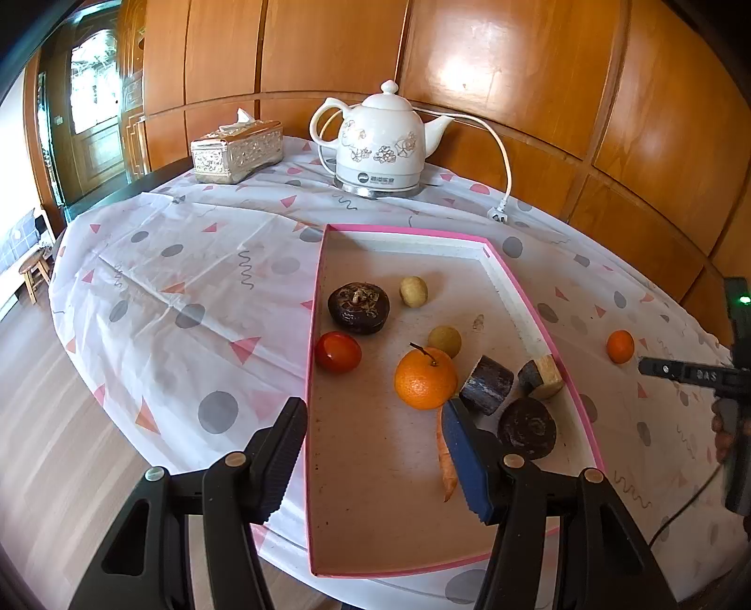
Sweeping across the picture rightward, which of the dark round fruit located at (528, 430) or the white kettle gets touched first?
the white kettle
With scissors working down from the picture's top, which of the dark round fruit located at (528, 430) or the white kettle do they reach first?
the white kettle
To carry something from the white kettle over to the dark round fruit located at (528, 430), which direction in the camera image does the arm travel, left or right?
right
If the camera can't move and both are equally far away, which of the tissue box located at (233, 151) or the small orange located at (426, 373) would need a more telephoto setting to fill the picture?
the small orange
